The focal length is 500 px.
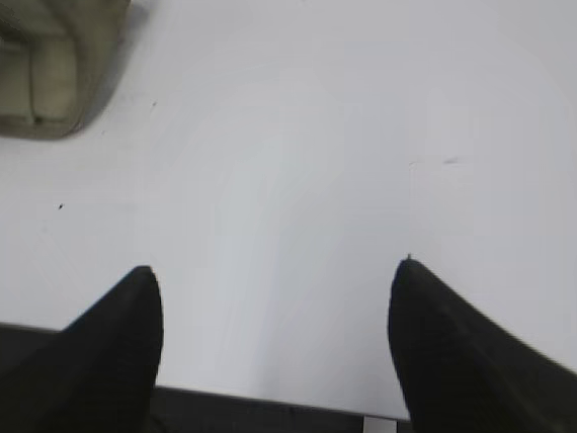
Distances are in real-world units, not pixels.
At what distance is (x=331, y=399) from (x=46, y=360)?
0.252 meters

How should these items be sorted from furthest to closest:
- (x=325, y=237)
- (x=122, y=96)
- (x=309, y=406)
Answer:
(x=122, y=96), (x=325, y=237), (x=309, y=406)

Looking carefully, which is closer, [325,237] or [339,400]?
[339,400]

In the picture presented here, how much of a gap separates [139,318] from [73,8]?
11.49 inches

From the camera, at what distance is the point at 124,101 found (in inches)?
15.66

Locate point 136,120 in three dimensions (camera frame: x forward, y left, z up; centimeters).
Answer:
(39.0, 12.0, 7.6)

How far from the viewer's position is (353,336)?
1.060ft

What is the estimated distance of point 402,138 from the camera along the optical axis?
0.387m

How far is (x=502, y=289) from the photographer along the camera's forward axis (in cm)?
33.8

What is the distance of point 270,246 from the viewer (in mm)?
348

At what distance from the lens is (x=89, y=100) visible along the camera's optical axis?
37.8 cm

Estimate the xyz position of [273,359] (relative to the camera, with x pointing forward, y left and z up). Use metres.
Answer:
(0.316, 0.009, -0.090)

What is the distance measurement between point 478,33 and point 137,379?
1.409 ft

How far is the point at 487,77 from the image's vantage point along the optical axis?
413 millimetres

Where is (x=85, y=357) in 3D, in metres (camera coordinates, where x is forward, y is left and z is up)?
(0.081, 0.033, -0.023)

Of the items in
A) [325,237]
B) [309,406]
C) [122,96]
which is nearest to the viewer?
[309,406]

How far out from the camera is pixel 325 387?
0.310m

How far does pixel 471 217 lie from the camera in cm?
36.0

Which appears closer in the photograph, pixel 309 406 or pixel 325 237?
pixel 309 406

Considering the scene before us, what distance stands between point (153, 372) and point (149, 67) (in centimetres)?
34.9

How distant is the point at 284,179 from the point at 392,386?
0.159 meters

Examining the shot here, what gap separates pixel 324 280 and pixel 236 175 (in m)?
0.103

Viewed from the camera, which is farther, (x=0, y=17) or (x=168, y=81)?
(x=168, y=81)
